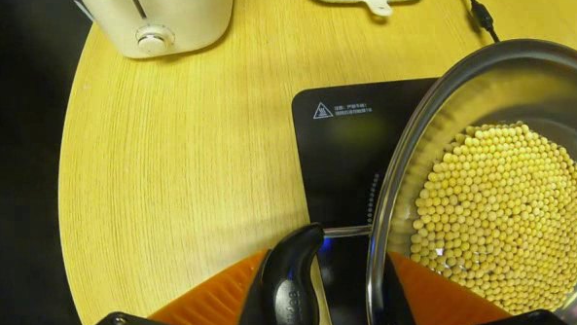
Going straight from the surface at [78, 254] to the surface at [220, 123] covers 21.2 cm.
Between the surface at [497, 25] and the surface at [267, 54], the distance is 29.2 cm.
Between the surface at [497, 25] and the surface at [493, 73], the greater distance from the camera belongs to the surface at [497, 25].
Along the camera's viewing axis, the surface at [78, 254] is 24.6 cm out.
Between the surface at [546, 198] and the surface at [180, 189], the one closer to the camera is the surface at [546, 198].
